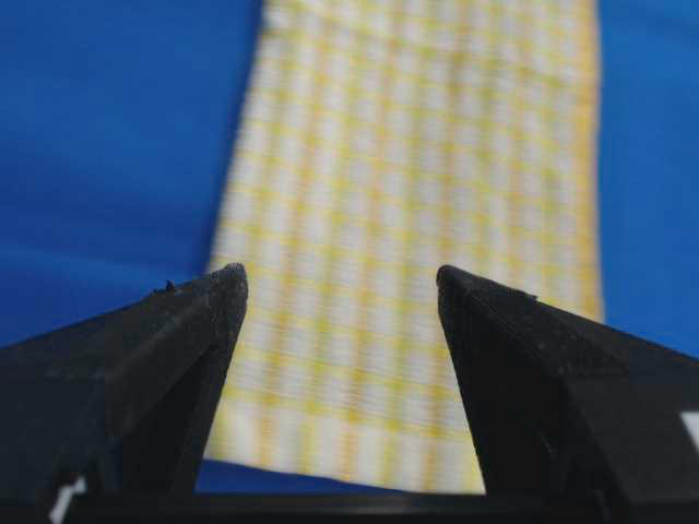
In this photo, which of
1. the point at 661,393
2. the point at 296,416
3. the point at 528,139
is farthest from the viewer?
the point at 528,139

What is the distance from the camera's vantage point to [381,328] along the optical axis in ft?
0.771

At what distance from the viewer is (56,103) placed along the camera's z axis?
0.788 feet

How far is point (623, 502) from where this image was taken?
0.081 metres

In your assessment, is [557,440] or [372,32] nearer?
[557,440]

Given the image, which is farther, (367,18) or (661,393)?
(367,18)

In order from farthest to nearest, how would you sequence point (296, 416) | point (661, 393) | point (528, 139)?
point (528, 139), point (296, 416), point (661, 393)

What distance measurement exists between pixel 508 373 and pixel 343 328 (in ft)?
0.391

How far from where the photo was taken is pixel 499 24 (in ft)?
0.939

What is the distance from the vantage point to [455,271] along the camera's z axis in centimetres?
15.6

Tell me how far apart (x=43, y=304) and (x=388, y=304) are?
0.112 meters

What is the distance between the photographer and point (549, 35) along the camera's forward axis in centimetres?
28.9

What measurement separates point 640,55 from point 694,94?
0.028m

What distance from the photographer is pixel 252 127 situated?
0.822ft

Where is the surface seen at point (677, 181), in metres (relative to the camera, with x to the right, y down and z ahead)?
(0.138, -0.031, 0.280)

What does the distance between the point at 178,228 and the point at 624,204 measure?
0.170 metres

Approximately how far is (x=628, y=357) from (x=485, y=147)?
176mm

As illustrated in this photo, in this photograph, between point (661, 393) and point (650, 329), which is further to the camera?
point (650, 329)

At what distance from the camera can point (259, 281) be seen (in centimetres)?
23.2

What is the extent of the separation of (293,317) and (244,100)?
0.083 meters

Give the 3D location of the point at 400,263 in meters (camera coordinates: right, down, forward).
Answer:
(0.022, 0.002, 0.244)

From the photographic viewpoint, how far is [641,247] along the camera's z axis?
0.266 metres

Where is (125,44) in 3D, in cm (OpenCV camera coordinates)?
(-7.7, -7.8, 25.3)
